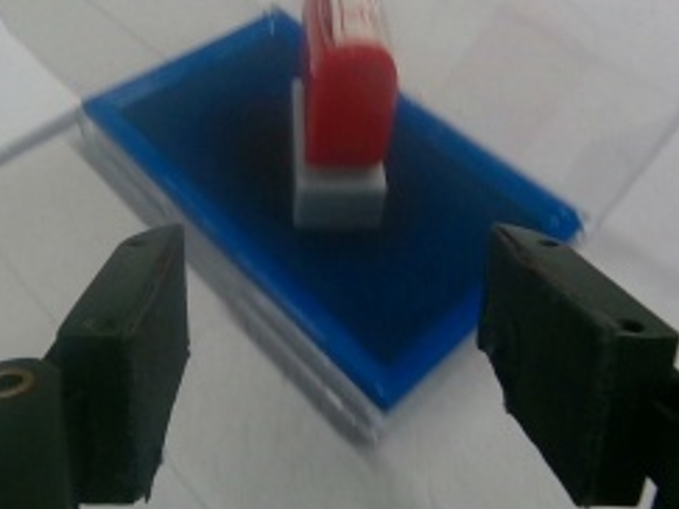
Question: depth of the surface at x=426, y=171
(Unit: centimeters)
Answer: ~18 centimeters.

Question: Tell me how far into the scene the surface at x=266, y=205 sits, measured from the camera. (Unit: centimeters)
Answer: ~17 centimeters.

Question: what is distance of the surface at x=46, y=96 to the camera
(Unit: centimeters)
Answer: ~20 centimeters.

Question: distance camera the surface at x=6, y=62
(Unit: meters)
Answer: ~0.21 meters.

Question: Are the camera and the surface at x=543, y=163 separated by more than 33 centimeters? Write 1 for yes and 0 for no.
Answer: 0

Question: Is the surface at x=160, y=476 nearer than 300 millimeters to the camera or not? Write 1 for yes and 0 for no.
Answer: 1

